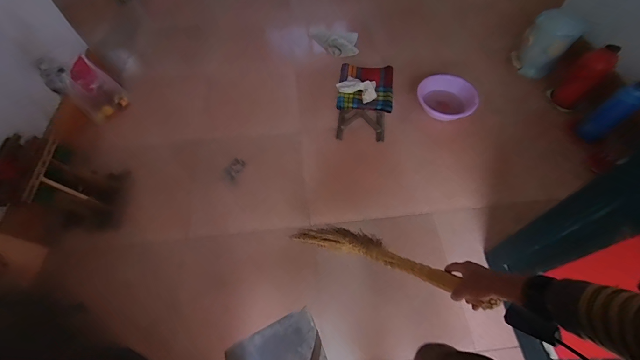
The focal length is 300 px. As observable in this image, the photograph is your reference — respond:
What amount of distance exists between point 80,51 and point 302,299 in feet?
6.149

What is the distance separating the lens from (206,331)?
125.2cm

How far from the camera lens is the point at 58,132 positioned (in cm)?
153.2

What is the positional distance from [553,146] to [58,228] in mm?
2419

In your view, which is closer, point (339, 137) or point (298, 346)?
point (298, 346)

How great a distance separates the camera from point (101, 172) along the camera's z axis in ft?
5.305

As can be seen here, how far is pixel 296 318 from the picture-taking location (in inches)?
37.11

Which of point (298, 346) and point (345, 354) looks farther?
point (345, 354)

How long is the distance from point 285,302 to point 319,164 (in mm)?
752

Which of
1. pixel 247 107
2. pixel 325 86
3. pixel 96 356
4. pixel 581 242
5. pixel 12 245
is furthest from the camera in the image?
pixel 247 107

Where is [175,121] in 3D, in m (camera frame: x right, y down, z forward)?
(-0.986, -0.400, 2.044)

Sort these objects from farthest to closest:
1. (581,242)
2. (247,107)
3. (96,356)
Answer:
(247,107)
(96,356)
(581,242)

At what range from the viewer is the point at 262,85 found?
2229 mm

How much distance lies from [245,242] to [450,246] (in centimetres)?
96.1

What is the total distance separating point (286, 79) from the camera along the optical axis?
2.147 m

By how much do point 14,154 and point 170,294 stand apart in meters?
0.915

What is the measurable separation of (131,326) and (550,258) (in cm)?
159.0

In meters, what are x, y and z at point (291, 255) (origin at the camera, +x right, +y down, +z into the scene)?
(-0.130, 0.339, 1.344)

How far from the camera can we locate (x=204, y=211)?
1.545 meters

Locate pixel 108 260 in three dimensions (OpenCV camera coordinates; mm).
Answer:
(-1024, 392, 1451)

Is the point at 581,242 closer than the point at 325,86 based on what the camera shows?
Yes

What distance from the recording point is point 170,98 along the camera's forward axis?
2118 mm

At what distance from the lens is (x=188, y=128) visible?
2.020m
